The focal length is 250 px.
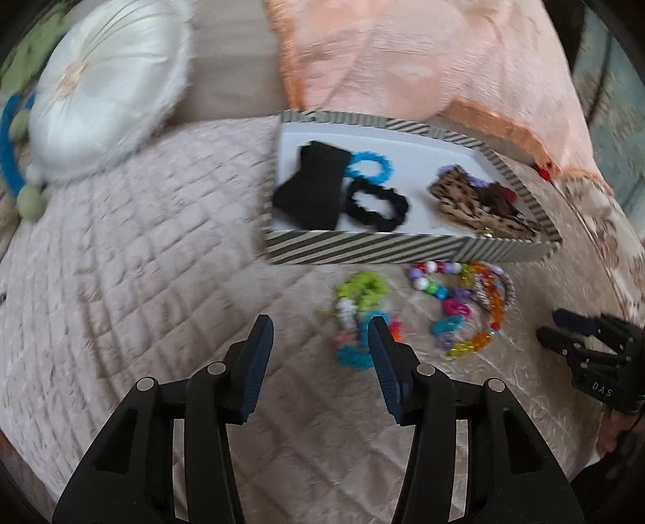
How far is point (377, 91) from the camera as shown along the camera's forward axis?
34.0 cm

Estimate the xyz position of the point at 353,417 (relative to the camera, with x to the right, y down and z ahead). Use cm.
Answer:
(1.9, 8.5, 11.8)

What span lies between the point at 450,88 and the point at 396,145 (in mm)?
180

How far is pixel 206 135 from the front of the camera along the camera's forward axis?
1.027 feet

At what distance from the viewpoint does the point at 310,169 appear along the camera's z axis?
0.187 m

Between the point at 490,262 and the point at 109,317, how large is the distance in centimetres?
33.4

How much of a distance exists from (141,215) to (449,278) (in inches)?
11.65

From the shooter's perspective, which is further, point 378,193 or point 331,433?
point 378,193

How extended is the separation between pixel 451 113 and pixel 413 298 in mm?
393

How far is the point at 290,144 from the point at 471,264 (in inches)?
9.53

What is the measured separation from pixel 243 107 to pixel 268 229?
1.245 ft

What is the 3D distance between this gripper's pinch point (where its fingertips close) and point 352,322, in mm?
34

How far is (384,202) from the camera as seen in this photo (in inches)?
8.94

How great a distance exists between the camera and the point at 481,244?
6.78 inches

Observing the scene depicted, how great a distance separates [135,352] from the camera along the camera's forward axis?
0.127 metres

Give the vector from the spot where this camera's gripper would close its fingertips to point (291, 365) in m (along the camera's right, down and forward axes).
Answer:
(-0.016, 0.024, 0.005)

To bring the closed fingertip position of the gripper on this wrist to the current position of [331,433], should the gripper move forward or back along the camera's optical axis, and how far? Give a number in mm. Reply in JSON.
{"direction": "back", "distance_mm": 19}

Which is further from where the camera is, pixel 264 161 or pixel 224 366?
pixel 264 161

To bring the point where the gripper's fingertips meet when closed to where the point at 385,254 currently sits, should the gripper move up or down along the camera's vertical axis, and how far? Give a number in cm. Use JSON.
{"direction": "up", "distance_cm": 4.2}

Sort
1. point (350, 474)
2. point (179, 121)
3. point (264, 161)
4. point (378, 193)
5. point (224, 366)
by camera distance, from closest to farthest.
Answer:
point (224, 366)
point (350, 474)
point (378, 193)
point (264, 161)
point (179, 121)

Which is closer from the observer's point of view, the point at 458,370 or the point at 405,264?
the point at 458,370

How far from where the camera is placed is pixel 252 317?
15.4cm

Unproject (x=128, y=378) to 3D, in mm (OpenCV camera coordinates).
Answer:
(-124, 74, 113)

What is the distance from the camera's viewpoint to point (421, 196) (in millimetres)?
242

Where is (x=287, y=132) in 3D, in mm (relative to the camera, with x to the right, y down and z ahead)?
(-43, -177, 299)

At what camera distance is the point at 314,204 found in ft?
0.598

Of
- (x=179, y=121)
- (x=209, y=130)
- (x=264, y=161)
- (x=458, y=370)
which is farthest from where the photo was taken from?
(x=179, y=121)
